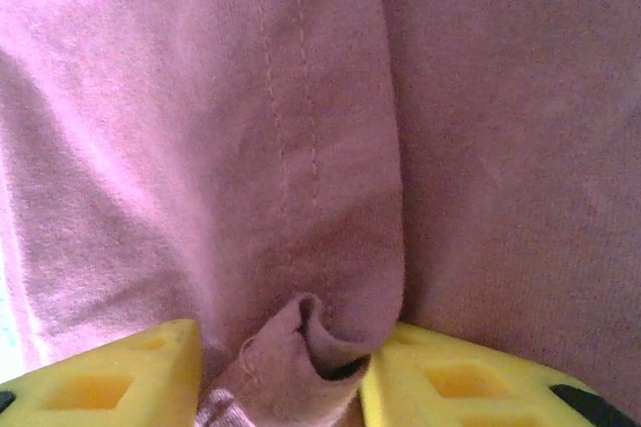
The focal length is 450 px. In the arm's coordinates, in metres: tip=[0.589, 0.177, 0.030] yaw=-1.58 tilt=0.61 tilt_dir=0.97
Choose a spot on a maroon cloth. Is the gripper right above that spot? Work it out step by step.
Maroon cloth: at (213, 68)
Going straight down, the gripper lands at: (279, 338)
Gap right in the picture ≈ -0.017 m
Gap up in the picture ≈ 0.057 m
Picture right, in the arm's axes = (cos(yaw), sin(yaw)) = (cos(-1.58), sin(-1.58)) = (-0.009, -1.000)
Picture up, in the arm's axes = (-sin(yaw), cos(yaw)) = (1.000, -0.009)
Move = gap right × picture right + gap up × picture up = -0.017 × (-0.009, -1.000) + 0.057 × (1.000, -0.009) = (0.057, 0.016) m
Target = tip + move = (0.589, 0.177) + (0.057, 0.016) = (0.646, 0.193) m
Distance to move = √(0.057² + 0.016²) = 0.059 m
Lined up (within 0.02 m)? 0.059 ≥ 0.02, so no
